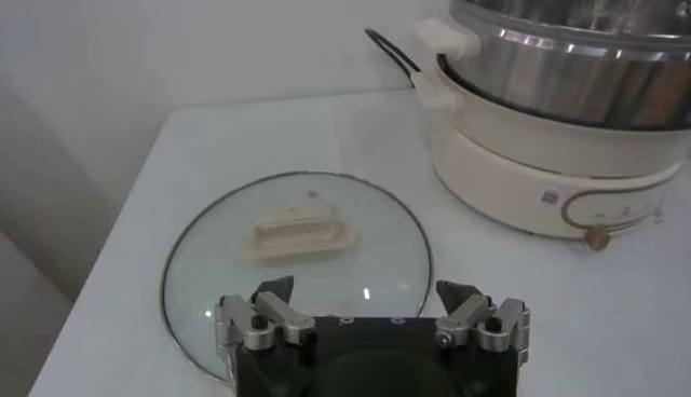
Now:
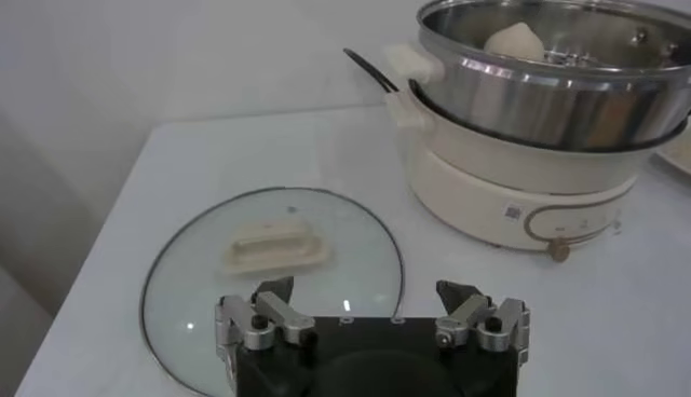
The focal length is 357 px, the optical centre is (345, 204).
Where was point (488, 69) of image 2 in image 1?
[527, 40]
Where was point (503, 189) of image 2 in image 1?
[540, 172]
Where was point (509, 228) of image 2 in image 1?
[544, 214]
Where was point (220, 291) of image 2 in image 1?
[242, 277]
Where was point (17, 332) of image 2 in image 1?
[38, 317]
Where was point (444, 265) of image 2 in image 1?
[472, 254]
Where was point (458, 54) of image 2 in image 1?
[494, 25]
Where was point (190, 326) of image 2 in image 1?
[208, 314]
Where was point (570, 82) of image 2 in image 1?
[619, 52]
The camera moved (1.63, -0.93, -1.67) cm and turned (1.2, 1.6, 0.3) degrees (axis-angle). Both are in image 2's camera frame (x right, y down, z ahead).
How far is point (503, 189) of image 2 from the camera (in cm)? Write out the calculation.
Match in image 1: (540, 172)
Lens distortion: small
Without the rotation = (540, 172) rotated by (-1.2, -1.6, -0.3) degrees = (527, 179)
Disparity in x = 527 - 503 = 24 px
Pixels from centre = 527 - 345 = 182 px
Depth = (focal length * move right - pixels from centre * move ahead) / disparity = (357 * 1.63 - 182 * (-1.67)) / 24 = (581.91 - (-303.94)) / 24 = 885.85 / 24 = 36.9 cm
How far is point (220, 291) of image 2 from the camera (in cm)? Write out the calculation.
Match in image 1: (242, 277)
Lens distortion: small
Without the rotation = (242, 277) rotated by (-1.2, -1.6, -0.3) degrees = (231, 286)
Disparity in x = 231 - 220 = 11 px
Pixels from centre = 231 - 345 = -114 px
Depth = (focal length * move right - pixels from centre * move ahead) / disparity = (357 * 1.63 - (-114) * (-1.67)) / 11 = (581.91 - 190.38) / 11 = 391.53 / 11 = 35.6 cm
